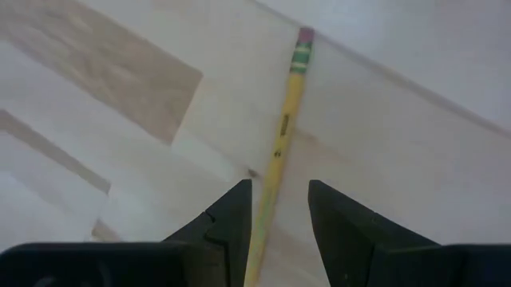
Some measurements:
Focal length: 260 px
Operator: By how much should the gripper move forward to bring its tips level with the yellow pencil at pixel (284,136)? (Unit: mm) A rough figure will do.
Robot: 30 mm
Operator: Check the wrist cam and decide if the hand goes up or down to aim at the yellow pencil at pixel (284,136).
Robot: Up
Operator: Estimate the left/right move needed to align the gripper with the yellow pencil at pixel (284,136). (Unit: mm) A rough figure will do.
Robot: Right by 4 mm
